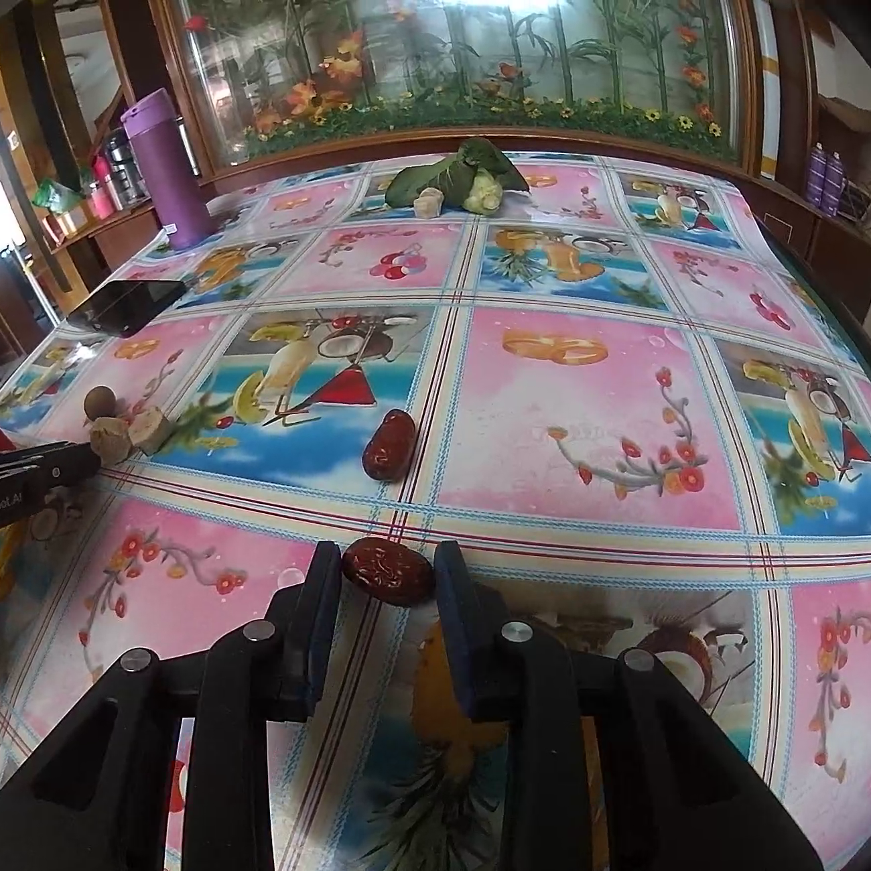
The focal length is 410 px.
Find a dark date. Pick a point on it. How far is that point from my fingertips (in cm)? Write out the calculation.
Where the fingertips would meet: pixel (386, 561), depth ≈ 12.9 cm
Dark date: pixel (391, 573), depth ≈ 11.8 cm
Forward = object depth − fingertip depth = 11.8 − 12.9 = -1.1 cm
Right of the fingertips ≈ 0.2 cm
Down from the fingertips ≈ 0.1 cm
Total distance = √(forward² + right² + down²) = √((-1.1)² + 0.2² + 0.1²) = 1.1 cm
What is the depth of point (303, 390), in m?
0.197
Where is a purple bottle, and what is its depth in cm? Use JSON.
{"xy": [153, 158], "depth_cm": 34.3}
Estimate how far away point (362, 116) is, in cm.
95.9
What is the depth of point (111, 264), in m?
1.356
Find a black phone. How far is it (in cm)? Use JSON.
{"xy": [119, 307], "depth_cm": 31.8}
